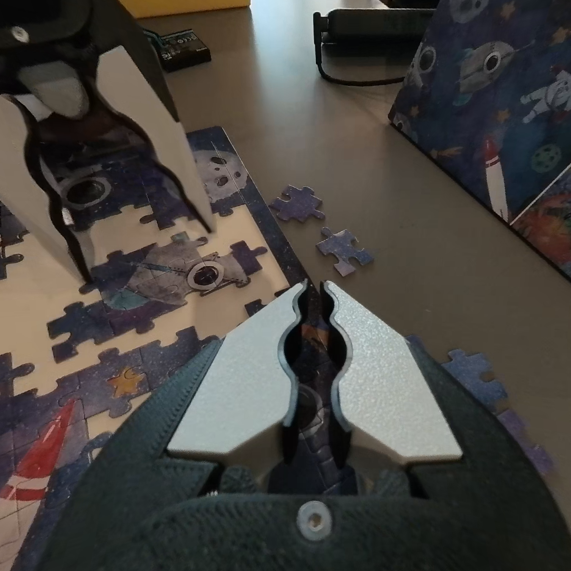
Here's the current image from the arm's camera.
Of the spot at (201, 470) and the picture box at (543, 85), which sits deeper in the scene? picture box at (543, 85)
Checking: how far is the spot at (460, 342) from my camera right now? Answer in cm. 16.9
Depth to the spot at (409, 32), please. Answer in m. 0.323
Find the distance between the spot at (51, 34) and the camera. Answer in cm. 16.9
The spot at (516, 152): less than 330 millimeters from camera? yes
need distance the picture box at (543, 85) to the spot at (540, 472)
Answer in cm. 22.5
